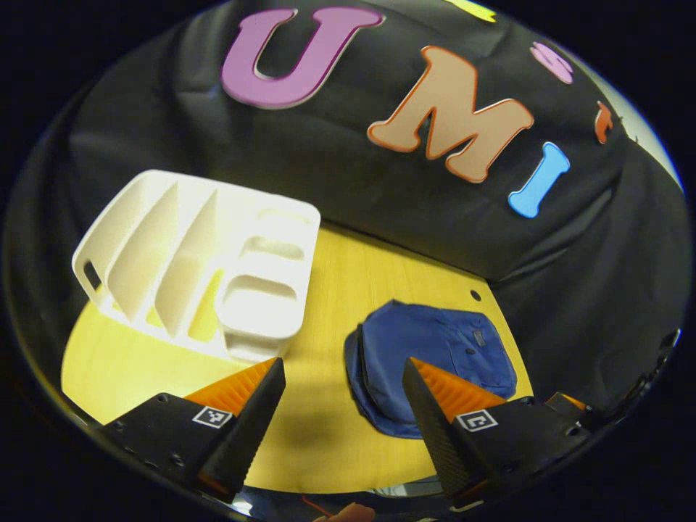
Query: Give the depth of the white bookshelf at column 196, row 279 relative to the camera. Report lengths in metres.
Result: around 0.357m
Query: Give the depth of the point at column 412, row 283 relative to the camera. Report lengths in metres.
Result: around 0.654m
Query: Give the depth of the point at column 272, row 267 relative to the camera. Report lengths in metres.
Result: around 0.290m
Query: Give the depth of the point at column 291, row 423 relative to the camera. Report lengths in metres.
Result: around 0.260m
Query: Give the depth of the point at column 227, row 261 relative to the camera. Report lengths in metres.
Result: around 0.431m
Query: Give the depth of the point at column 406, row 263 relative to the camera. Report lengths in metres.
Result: around 0.719m
